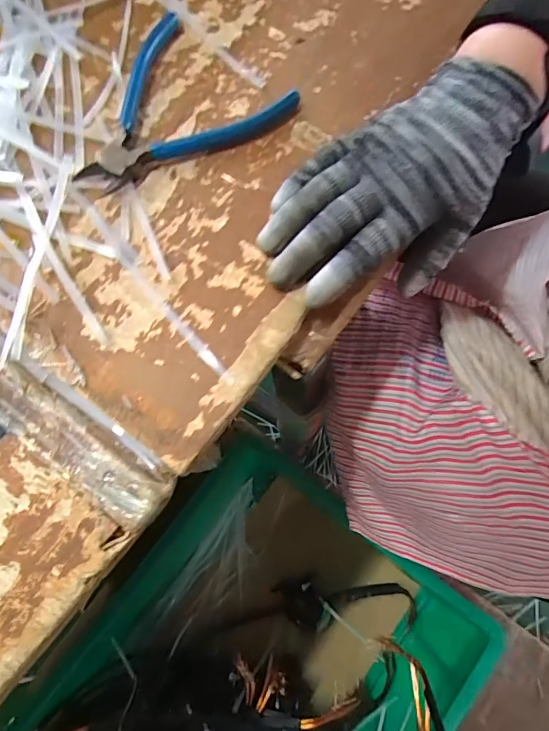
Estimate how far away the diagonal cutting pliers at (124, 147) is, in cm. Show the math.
Edges: (176, 15), (73, 182)
Physical span across the line of sight ≈ 13.1 cm
Span in pixels = √((176 − 73)² + (182 − 15)²) = 196 px
Focal length ≈ 430 px
Depth = focal length × physical span ÷ span in pixels = 430 × 13.1 ÷ 196 = 28.7 cm
